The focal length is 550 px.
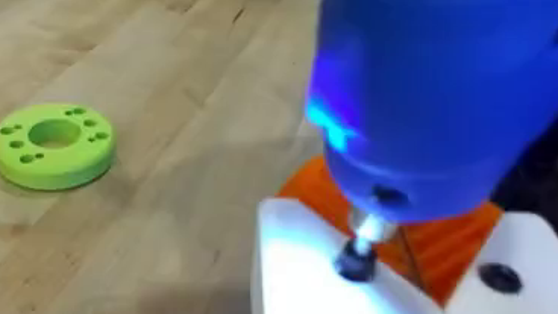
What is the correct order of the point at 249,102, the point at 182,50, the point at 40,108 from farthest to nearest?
1. the point at 182,50
2. the point at 249,102
3. the point at 40,108

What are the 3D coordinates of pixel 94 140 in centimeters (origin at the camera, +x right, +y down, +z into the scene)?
(-14.6, -1.3, 42.6)

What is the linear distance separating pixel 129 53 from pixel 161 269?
0.30m

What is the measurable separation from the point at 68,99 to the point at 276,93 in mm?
205

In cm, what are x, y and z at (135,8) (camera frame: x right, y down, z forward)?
(-17.9, -18.6, 67.2)

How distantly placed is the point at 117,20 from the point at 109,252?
361 mm

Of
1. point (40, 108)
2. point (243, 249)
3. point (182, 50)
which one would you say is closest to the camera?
point (243, 249)

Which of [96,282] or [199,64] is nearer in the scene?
[96,282]

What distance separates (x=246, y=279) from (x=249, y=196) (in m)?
0.08

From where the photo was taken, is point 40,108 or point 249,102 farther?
point 249,102

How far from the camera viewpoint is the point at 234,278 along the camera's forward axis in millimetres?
372

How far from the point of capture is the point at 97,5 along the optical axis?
66.3cm

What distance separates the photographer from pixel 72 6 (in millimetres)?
649

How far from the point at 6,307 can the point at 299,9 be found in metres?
0.55

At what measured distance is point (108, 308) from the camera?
33.6 centimetres

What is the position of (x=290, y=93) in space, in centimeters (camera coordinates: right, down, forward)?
(1.1, -6.6, 57.2)

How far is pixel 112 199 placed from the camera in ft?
1.34

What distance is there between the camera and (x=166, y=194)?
1.385 feet

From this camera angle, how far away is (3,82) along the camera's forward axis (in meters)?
0.50

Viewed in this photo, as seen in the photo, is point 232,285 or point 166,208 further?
point 166,208

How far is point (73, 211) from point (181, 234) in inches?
3.15

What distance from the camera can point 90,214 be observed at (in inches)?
15.39

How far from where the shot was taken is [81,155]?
0.41 metres
